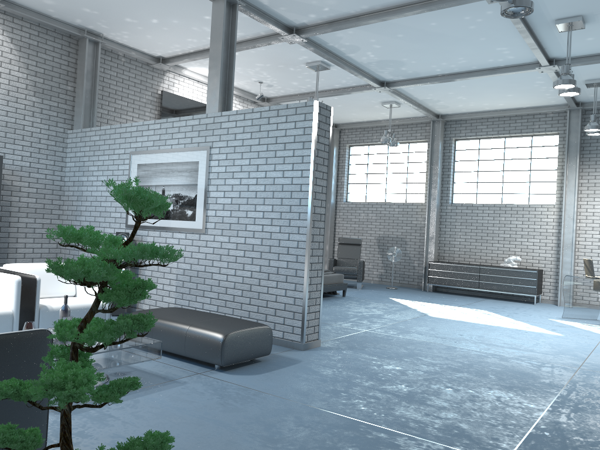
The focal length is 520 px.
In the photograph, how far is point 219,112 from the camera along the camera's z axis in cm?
598

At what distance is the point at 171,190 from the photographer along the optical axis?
6.38 meters

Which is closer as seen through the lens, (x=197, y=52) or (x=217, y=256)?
(x=217, y=256)

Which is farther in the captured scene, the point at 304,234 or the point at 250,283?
the point at 250,283

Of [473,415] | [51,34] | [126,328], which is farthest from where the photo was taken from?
[51,34]

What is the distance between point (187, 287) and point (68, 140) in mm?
3373

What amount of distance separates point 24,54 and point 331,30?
14.1ft

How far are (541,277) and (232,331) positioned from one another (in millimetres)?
8204

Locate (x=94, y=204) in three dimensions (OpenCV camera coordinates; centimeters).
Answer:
(-291, -29, 734)

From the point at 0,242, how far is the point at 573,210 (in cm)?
994

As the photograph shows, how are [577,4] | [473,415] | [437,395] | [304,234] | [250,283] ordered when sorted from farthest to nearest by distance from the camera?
1. [577,4]
2. [250,283]
3. [304,234]
4. [437,395]
5. [473,415]

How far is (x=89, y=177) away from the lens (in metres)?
7.43

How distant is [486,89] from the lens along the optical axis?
961 cm

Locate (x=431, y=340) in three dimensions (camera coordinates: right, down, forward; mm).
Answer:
(1539, 1347, 6079)

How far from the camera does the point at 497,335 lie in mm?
6627

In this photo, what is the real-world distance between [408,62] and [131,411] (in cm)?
696

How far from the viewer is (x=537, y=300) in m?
10.7

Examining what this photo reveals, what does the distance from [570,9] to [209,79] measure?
436cm

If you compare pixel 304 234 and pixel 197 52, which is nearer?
pixel 304 234

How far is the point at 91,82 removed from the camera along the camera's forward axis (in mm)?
7853

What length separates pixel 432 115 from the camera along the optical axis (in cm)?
1147

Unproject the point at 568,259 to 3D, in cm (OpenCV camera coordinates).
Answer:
(526, 68, 1017)

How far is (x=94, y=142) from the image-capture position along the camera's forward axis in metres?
7.40
